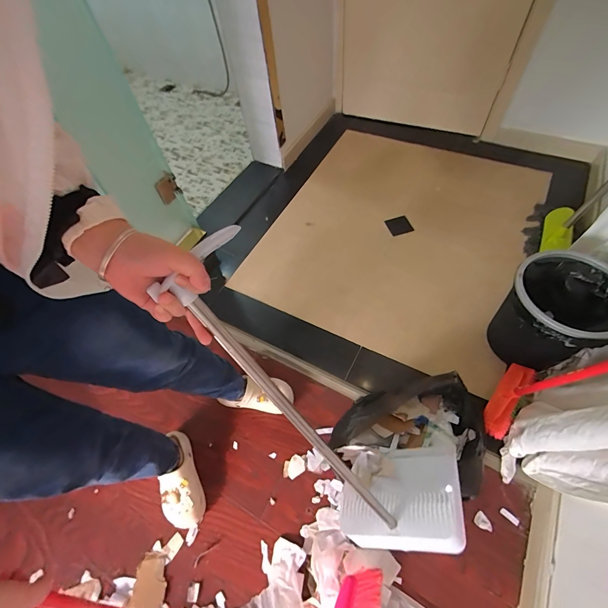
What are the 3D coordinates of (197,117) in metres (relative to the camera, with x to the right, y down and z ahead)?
(-0.661, -1.160, 1.999)

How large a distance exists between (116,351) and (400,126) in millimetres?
1769

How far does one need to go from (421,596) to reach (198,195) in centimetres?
168.9

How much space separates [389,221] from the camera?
139.1cm

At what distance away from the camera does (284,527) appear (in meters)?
0.847

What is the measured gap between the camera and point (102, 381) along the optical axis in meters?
0.565

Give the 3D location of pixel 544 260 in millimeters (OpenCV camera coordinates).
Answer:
(649, -116, 866)

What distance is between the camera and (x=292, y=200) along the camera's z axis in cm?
159.3

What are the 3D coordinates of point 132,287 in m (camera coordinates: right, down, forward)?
(-0.180, -0.017, 0.337)

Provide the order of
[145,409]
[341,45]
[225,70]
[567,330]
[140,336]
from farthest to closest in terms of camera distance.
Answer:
[225,70]
[341,45]
[145,409]
[567,330]
[140,336]

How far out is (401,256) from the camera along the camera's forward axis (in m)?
1.408

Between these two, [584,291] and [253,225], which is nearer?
[584,291]

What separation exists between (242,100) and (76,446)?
1.522 m

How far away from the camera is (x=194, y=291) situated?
0.353 m

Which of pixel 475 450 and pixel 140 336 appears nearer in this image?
pixel 140 336

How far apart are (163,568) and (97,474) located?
43.2cm

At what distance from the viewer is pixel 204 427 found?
100.1 centimetres

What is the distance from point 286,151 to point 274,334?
93.5 centimetres

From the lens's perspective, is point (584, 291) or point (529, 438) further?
point (584, 291)

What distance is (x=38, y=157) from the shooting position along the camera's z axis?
0.787ft

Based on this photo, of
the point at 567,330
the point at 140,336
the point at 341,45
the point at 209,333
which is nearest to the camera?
the point at 209,333

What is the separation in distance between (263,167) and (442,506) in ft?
5.222

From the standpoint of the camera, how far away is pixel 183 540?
0.856 m
